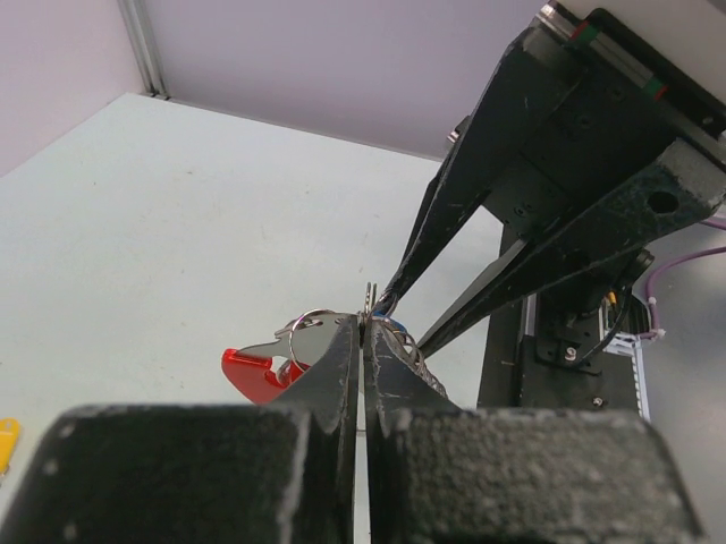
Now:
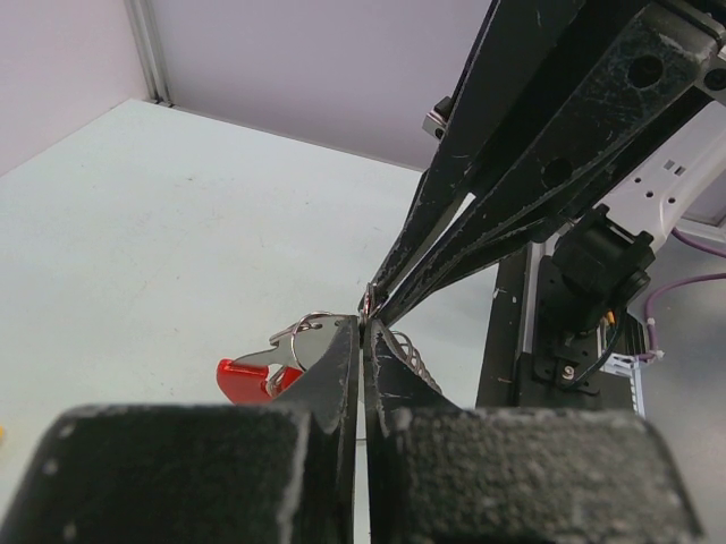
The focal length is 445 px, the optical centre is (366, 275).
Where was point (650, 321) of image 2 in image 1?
[651, 300]
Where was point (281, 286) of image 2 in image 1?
[284, 276]
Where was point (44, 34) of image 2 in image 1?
[37, 31]
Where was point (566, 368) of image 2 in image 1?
[568, 350]
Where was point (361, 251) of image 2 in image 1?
[362, 239]
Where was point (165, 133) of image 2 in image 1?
[162, 127]
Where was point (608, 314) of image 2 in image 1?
[610, 294]
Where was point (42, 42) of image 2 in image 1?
[35, 40]
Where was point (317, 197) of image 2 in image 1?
[316, 187]
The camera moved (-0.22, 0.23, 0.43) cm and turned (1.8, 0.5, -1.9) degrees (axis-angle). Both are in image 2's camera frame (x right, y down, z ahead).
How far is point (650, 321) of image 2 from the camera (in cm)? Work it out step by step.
In image 1: (651, 300)
Lens distortion: small
Corrected for the turn = (651, 300) rotated by (-1.8, -0.5, 1.9) degrees = (645, 323)
Disparity in x = 645 − 650 = -5 px, too small to triangulate
Depth ≈ 53.7 cm
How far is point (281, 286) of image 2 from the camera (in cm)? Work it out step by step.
In image 1: (284, 276)
Lens distortion: small
Corrected for the turn = (284, 276) rotated by (-1.8, -0.5, 1.9) degrees = (280, 287)
Disparity in x = 280 − 281 = -1 px, too small to triangulate
Depth ≈ 53.1 cm
